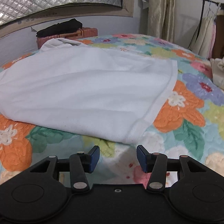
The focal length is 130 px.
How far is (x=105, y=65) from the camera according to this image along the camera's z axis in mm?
352

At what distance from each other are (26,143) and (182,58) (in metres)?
0.634

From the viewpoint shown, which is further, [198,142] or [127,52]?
[127,52]

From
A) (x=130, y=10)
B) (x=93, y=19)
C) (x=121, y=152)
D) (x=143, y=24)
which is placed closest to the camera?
(x=121, y=152)

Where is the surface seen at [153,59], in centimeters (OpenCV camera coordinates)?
(14.6, -19.3, 41.9)

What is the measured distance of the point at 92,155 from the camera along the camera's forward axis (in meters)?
0.106

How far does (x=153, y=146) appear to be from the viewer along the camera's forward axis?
16.9cm

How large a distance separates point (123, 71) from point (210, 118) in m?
0.236

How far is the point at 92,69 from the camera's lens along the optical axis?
0.327m

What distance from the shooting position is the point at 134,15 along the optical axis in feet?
3.718

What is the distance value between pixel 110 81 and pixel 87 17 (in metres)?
1.045

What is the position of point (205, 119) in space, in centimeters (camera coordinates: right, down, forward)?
(18.8, 1.3, 20.8)

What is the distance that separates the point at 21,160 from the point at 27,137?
0.042 meters

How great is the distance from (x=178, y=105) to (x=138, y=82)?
102mm

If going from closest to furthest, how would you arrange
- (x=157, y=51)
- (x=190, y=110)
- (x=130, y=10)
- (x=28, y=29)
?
1. (x=190, y=110)
2. (x=157, y=51)
3. (x=28, y=29)
4. (x=130, y=10)

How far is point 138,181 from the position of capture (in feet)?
0.439

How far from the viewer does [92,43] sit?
0.581 metres

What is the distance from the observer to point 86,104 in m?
0.228

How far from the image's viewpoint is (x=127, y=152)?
0.162 m

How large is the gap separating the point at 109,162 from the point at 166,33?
1.426 metres

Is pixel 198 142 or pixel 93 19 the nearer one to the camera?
pixel 198 142

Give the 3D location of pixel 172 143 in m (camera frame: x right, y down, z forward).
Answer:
(0.091, 0.046, 0.172)

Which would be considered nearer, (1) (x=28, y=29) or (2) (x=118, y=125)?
(2) (x=118, y=125)
